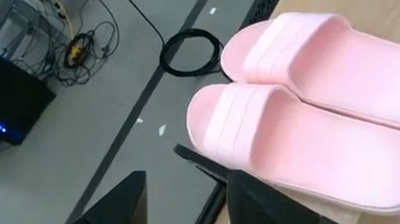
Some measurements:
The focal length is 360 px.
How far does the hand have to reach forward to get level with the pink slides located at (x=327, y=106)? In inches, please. 9.5
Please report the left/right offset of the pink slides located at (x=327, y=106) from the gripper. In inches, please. right: 6.4
